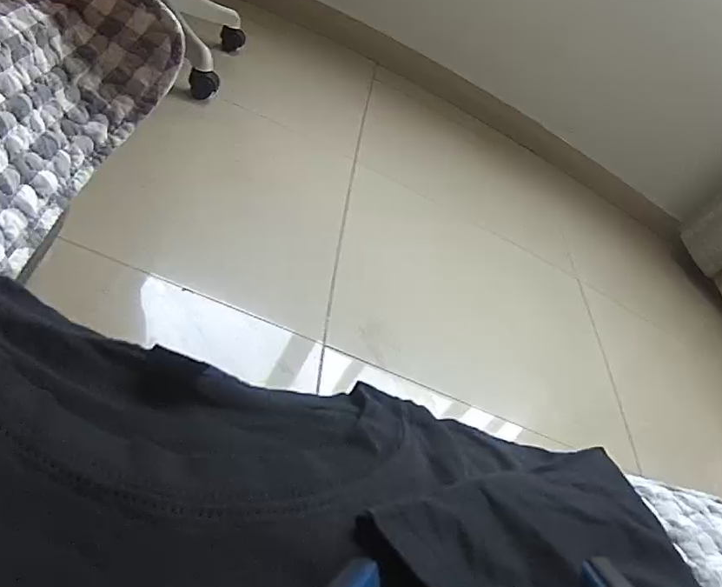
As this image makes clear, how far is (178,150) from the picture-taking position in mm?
1062

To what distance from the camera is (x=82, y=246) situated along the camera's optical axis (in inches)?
31.22

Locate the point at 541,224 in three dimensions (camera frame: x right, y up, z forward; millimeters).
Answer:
(456, 185, 1626)

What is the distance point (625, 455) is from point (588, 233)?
880 mm

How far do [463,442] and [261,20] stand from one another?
176.4 cm

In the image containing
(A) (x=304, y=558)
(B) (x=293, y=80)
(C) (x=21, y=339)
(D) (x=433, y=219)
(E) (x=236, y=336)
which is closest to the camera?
(A) (x=304, y=558)

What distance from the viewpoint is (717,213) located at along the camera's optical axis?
2017mm

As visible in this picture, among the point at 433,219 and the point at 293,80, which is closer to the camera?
the point at 433,219

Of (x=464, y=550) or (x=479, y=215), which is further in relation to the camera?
(x=479, y=215)

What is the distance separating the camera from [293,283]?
950 millimetres

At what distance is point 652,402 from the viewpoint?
1251 mm

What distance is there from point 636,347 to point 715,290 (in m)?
0.97

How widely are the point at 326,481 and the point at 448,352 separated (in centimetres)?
85.1

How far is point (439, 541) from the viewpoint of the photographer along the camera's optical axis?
0.16m

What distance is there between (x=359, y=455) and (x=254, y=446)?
0.119 feet

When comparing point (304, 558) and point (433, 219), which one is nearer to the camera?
point (304, 558)

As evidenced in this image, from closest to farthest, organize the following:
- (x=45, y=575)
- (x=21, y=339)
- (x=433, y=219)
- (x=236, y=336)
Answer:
(x=45, y=575)
(x=21, y=339)
(x=236, y=336)
(x=433, y=219)

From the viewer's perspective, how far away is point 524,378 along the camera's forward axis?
1.06 metres

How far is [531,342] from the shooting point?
117.2 centimetres

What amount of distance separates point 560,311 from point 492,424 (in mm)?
484

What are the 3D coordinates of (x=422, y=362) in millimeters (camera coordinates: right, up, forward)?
(91, -102, 958)

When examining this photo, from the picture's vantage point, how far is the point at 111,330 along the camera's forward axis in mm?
719

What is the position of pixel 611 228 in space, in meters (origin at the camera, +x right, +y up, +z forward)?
(0.775, 0.225, 1.943)
